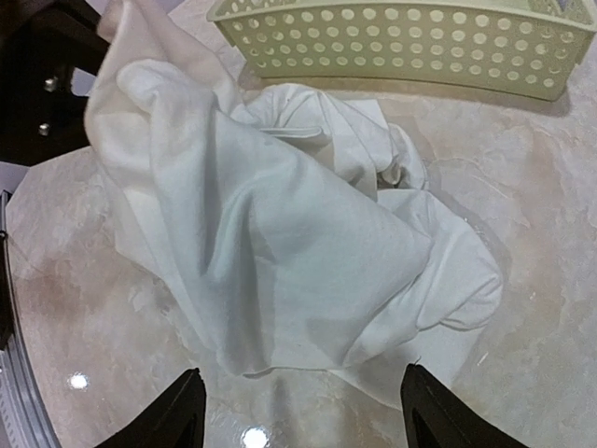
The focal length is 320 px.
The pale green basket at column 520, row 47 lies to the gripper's right.
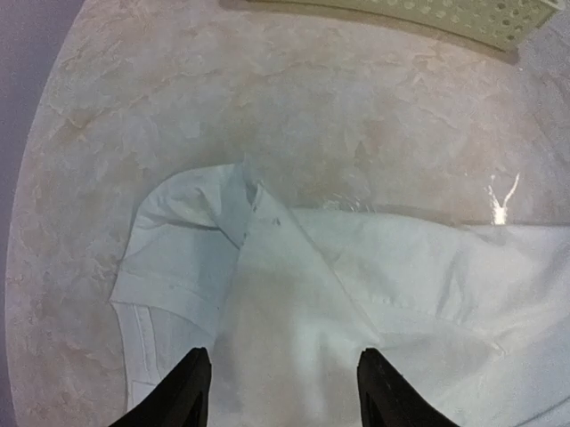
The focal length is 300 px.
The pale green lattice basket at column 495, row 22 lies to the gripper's right.
